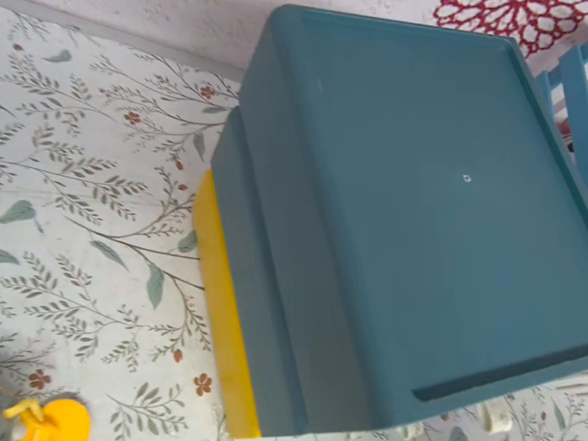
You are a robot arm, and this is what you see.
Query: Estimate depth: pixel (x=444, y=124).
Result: Approximately 25.6 cm.
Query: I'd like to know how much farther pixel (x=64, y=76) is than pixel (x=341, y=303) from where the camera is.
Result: Approximately 22.5 cm.
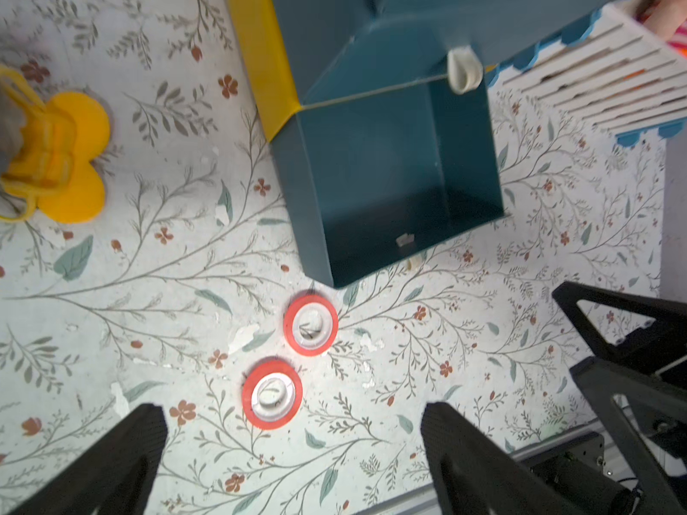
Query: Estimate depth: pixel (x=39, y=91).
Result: Approximately 16.2 cm.
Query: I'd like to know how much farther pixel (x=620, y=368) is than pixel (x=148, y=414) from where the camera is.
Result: Approximately 8.3 cm.
